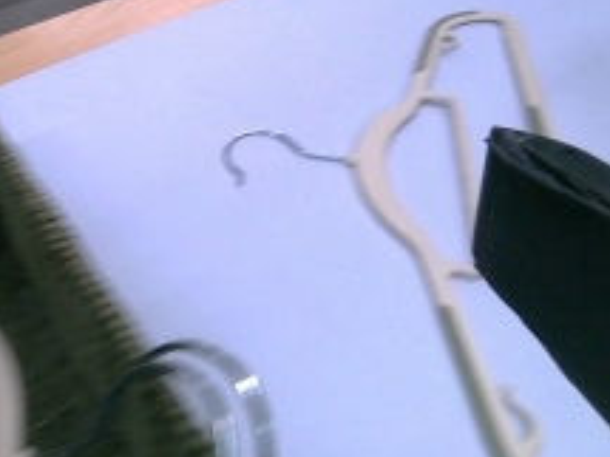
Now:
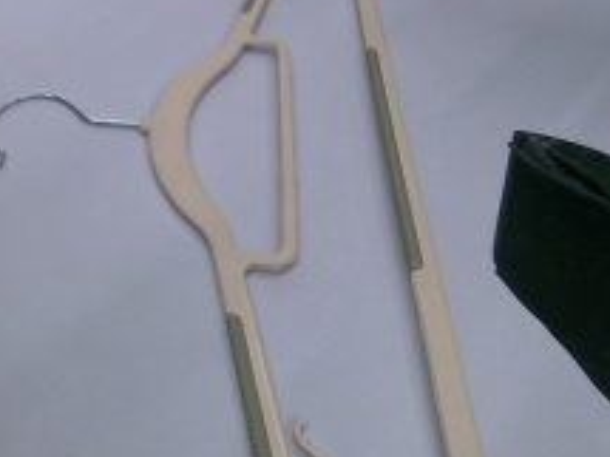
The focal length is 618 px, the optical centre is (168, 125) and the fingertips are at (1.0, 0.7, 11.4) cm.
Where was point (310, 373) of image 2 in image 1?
[511, 354]
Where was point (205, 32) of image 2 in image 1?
[384, 88]
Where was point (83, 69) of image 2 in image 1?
[290, 114]
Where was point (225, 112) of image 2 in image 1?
[413, 151]
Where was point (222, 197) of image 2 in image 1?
[421, 218]
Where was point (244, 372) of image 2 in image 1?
[458, 350]
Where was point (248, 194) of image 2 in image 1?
[441, 217]
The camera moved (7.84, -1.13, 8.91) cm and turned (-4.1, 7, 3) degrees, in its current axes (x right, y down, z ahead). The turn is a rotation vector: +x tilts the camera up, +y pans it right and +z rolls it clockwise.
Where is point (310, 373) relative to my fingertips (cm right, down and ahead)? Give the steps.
Same point in image 1: (511, 354)
Lens distortion: small
Without the rotation = (511, 354) rotated by (4.1, -7, -3) degrees = (421, 279)
Disparity in x = 421 - 310 = 111 px
Pixels from centre = 421 - 168 = 253 px
Depth = (focal length * move right - pixels from centre * move ahead) / disparity = (618 * 7.84 - 253 * 8.91) / 111 = (4845.12 - 2254.23) / 111 = 2590.89 / 111 = 23.3 cm
Right of the camera = (x - centre x) * depth / focal length = (310 - 168) * 23.3 / 618 = 5.4 cm
Down from the camera = (y - centre y) * depth / focal length = (373 - 125) * 23.3 / 618 = 9.4 cm
Offset = (right, down, depth) - fingertips = (5.4, 9.4, 23.3) - (1.0, 0.7, 11.4) = (4.4, 8.7, 11.9) cm
Between the fingers? no
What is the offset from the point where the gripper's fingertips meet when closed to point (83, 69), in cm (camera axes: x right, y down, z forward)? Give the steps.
Same point in image 1: (290, 114)
Lens distortion: small
Without the rotation = (290, 114) rotated by (4.1, -7, -3) degrees = (211, 66)
Disparity in x = 211 - 83 = 128 px
Pixels from centre = 211 - 168 = 43 px
Depth = (focal length * move right - pixels from centre * move ahead) / disparity = (618 * 7.84 - 43 * 8.91) / 128 = (4845.12 - 383.13) / 128 = 4461.99 / 128 = 34.9 cm
Right of the camera = (x - centre x) * depth / focal length = (83 - 168) * 34.9 / 618 = -4.8 cm
Down from the camera = (y - centre y) * depth / focal length = (69 - 125) * 34.9 / 618 = -3.2 cm
Offset = (right, down, depth) - fingertips = (-4.8, -3.2, 34.9) - (1.0, 0.7, 11.4) = (-5.8, -3.9, 23.5) cm
Between the fingers? no
